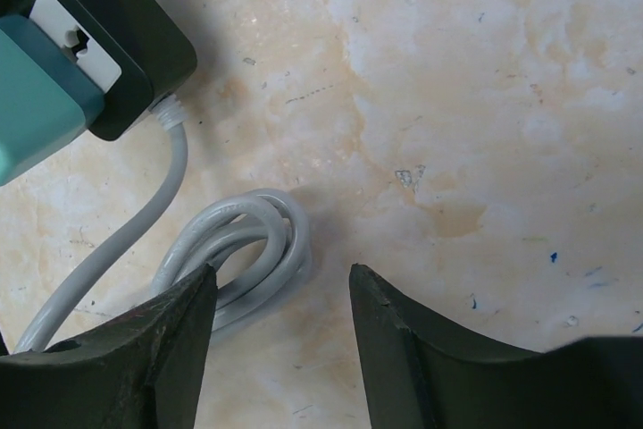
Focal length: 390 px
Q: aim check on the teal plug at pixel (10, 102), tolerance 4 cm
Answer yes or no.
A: no
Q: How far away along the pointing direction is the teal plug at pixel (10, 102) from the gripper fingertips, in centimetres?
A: 2.3 cm
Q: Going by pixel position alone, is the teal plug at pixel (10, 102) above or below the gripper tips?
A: above
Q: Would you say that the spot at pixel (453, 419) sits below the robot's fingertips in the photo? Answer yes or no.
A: yes
